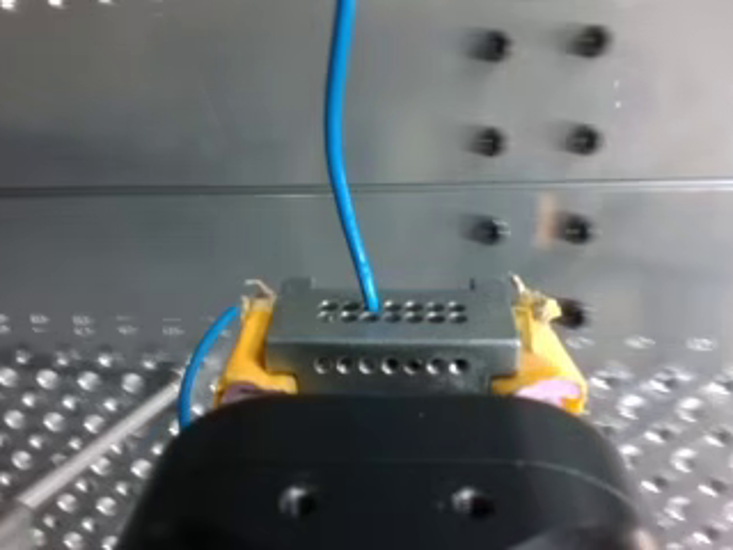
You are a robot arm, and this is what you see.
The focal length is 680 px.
Let me know whether the grey connector located at (388, 333) is farther from the camera than 10 cm. Reply YES or NO. YES.
is the surface at (493, 354) behind the surface at (287, 159) depth-wise
Reply YES or NO. NO.
What is the distance between the grey connector located at (388, 333) and the surface at (550, 523), measured point to point? Roughly is fine. Use a full sentence. The real-world distance between the grey connector located at (388, 333) and the surface at (550, 523) is approximately 6 cm.
What's the distance from my viewpoint to the surface at (686, 163)? Roughly is fine. Use a full sentence. The camera is separated from the surface at (686, 163) by 22 cm.
How far away from the viewer does the surface at (145, 202) sit? Roughly is fine. Tell me briefly. The camera depth at the surface at (145, 202) is 27 cm.
From where the camera is, is the surface at (550, 523) the more distant one compared to the surface at (67, 177)? Reply YES or NO. NO.
Less than 60 cm between the lens and the surface at (644, 312)? Reply YES or NO. YES.
